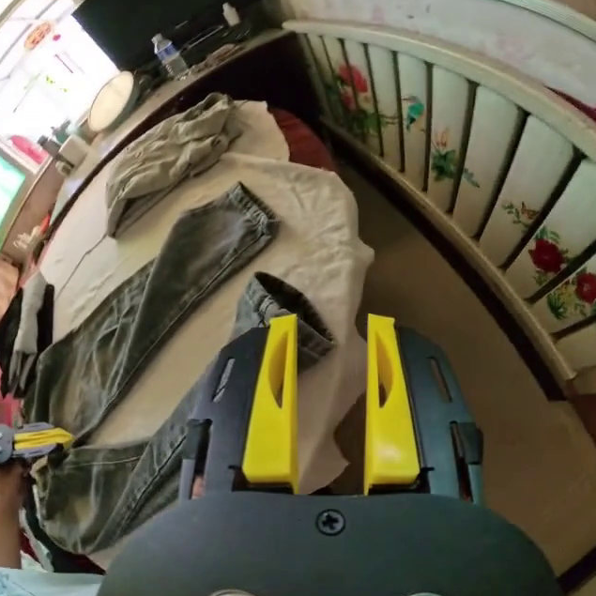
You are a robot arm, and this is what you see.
lens-to-point at (205, 199) distance	22.3 inches.
proximity winner the point at (118, 475) vs the point at (238, 105)	The point at (118, 475).
further back: the point at (340, 98) or the point at (207, 318)	The point at (340, 98).
the point at (176, 357) distance from lens	17.4 inches.
the point at (347, 173) depth estimate	64.5 inches.
3D dist the point at (205, 199) to the point at (238, 105)	15.4 inches.
